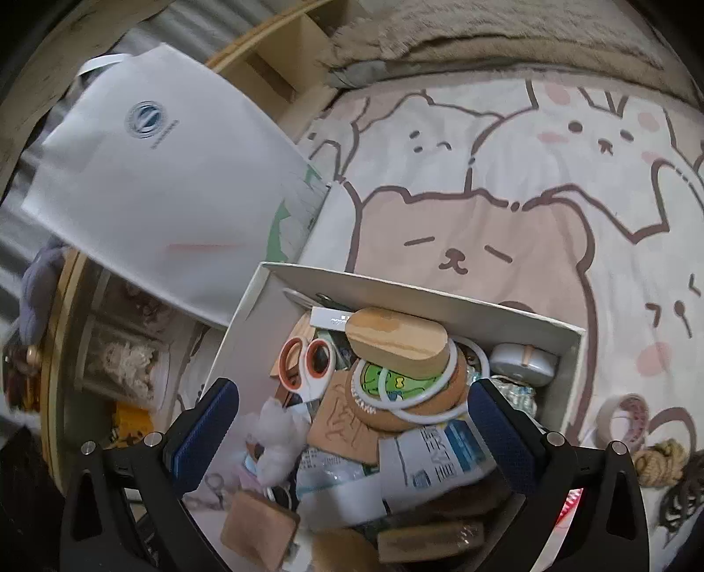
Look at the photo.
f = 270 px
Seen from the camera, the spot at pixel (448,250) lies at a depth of 28.2 centimetres.
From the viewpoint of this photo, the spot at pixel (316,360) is 25.0 centimetres away.
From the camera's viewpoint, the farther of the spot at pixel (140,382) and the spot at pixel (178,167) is the spot at pixel (140,382).
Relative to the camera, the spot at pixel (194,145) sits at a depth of 21.4 centimetres.
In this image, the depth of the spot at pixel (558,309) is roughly 20.0 centimetres.
